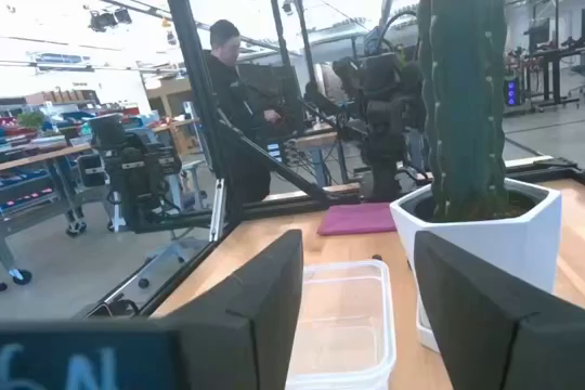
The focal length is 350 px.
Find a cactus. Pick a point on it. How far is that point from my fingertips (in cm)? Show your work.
Where the fingertips would meet: at (363, 256), depth ≈ 10.9 cm
Cactus: at (463, 30), depth ≈ 25.3 cm
Forward = object depth − fingertip depth = 25.3 − 10.9 = 14.4 cm
Right of the fingertips ≈ 8.6 cm
Down from the fingertips ≈ -13.8 cm
Total distance = √(forward² + right² + down²) = √(14.4² + 8.6² + (-13.8)²) = 21.7 cm
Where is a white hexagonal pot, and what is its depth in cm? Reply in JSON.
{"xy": [514, 243], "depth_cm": 26.2}
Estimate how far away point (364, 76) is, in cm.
65.7
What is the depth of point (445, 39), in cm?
25.9
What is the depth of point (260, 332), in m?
0.060
